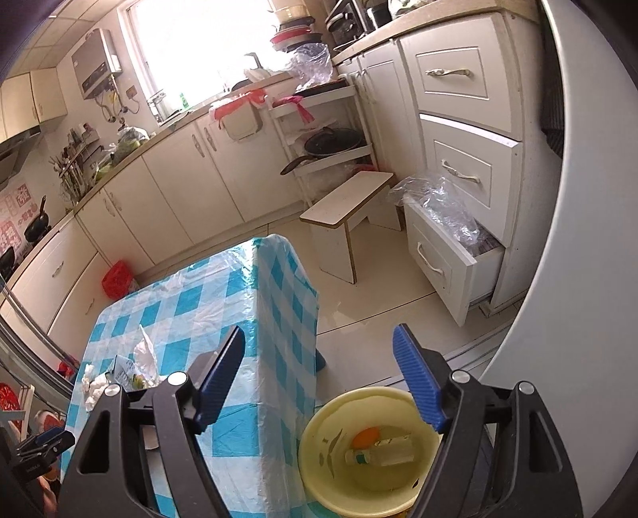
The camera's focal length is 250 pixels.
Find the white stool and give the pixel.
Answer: x=347, y=207
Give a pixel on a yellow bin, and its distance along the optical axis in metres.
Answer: x=319, y=450, 0.340 m
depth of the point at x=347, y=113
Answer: Looks like 1.027 m.
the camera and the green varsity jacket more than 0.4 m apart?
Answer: I can't answer that: there isn't a green varsity jacket in the photo.
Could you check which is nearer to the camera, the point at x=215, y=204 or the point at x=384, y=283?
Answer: the point at x=384, y=283
